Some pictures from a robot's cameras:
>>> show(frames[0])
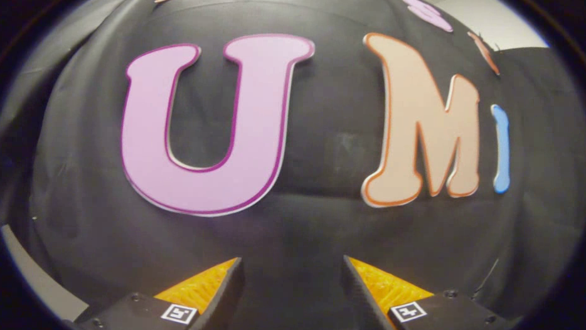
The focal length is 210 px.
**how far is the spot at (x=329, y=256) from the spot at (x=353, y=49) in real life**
36.3 centimetres

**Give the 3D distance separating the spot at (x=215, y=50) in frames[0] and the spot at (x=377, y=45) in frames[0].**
24.6 centimetres

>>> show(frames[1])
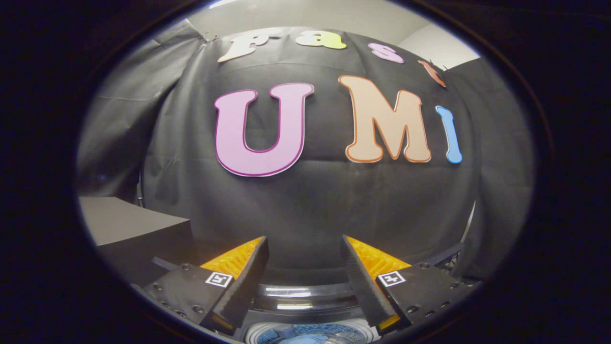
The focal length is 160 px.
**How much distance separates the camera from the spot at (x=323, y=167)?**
38.2 centimetres

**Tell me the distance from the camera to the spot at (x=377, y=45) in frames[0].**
25.0 centimetres

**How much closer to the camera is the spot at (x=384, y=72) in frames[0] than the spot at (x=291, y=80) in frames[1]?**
12.3 centimetres

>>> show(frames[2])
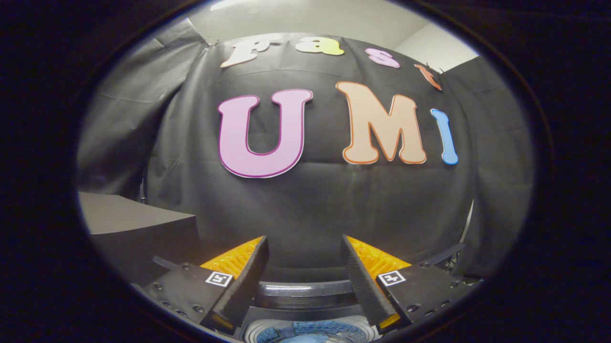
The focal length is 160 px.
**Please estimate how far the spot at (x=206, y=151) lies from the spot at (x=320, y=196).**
36.8 centimetres

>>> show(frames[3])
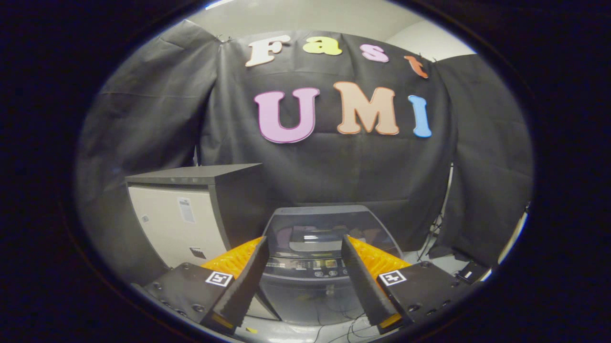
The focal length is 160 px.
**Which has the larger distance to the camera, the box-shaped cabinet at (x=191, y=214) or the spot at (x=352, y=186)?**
the spot at (x=352, y=186)

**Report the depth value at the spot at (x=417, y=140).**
64.7 centimetres

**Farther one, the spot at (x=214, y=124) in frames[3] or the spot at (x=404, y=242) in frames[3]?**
the spot at (x=404, y=242) in frames[3]

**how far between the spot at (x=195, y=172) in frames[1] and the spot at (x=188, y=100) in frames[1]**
31.7 centimetres

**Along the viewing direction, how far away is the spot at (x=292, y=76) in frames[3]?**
58.2 centimetres

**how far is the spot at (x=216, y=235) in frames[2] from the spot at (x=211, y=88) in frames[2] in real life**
59.0 centimetres

